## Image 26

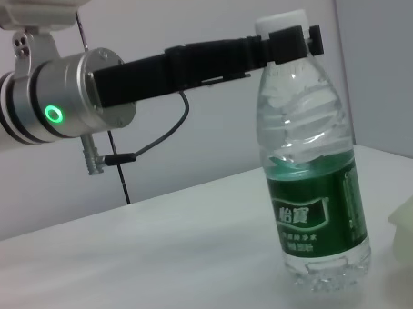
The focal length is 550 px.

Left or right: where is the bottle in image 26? Right.
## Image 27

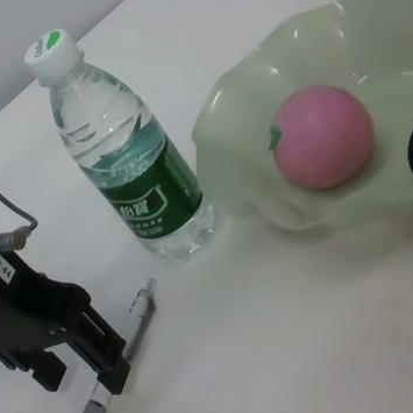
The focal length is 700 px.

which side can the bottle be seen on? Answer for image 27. Left.
